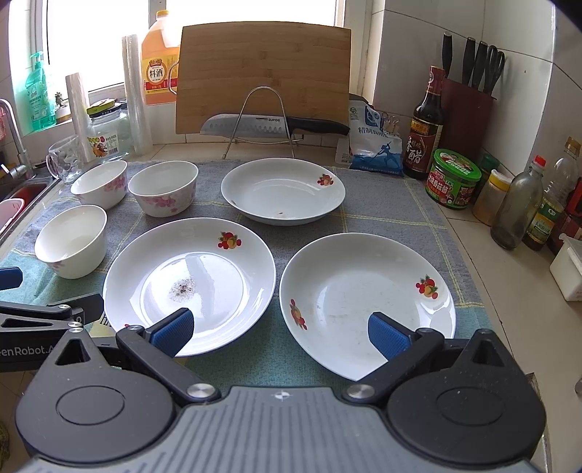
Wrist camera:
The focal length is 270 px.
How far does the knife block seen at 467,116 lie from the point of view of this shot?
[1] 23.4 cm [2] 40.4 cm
2
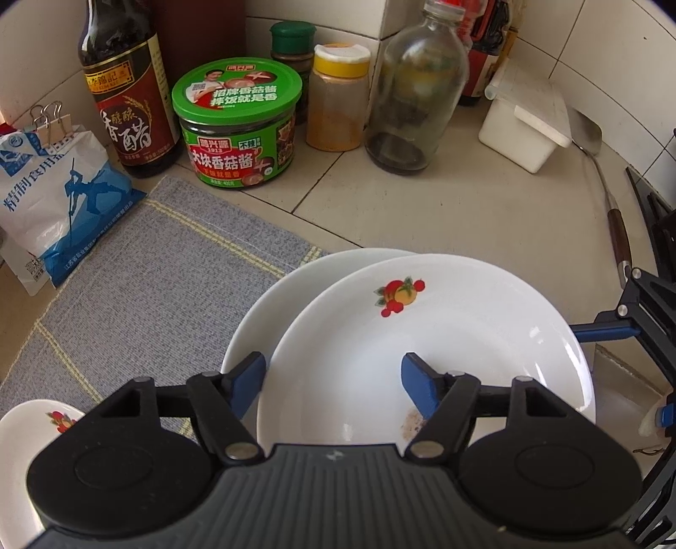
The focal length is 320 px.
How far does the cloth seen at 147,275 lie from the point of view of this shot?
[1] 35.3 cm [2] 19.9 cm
2
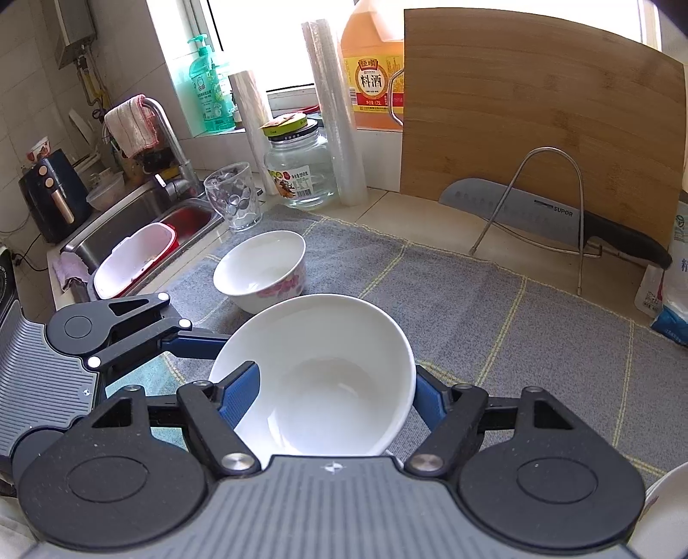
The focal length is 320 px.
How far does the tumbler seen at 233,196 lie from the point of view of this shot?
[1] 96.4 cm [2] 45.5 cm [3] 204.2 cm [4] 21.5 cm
2
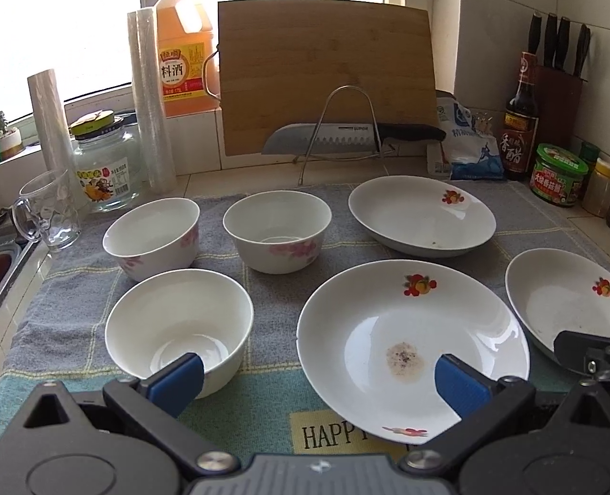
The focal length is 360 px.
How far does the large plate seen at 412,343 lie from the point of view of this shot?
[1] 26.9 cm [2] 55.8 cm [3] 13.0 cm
1
